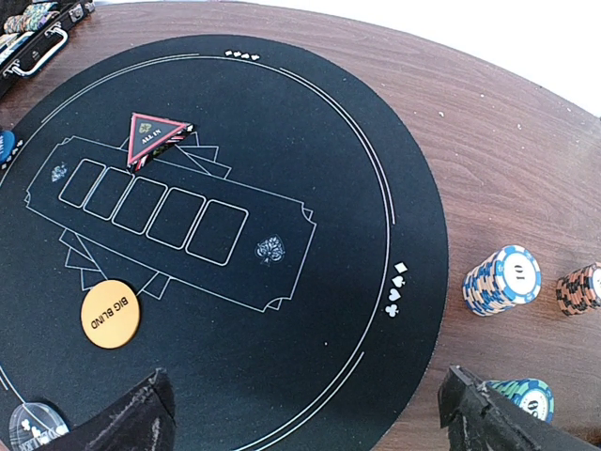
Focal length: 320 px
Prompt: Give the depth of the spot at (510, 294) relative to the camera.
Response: 16.7 cm

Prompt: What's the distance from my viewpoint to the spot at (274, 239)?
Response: 22.6 cm

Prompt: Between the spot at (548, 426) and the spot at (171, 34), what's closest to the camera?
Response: The spot at (548, 426)

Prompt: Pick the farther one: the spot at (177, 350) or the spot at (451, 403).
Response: The spot at (177, 350)

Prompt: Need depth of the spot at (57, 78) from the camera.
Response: 30.3 cm

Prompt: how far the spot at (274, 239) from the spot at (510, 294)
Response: 16.4 cm

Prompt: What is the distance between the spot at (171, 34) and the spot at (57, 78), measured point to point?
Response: 16.7 cm

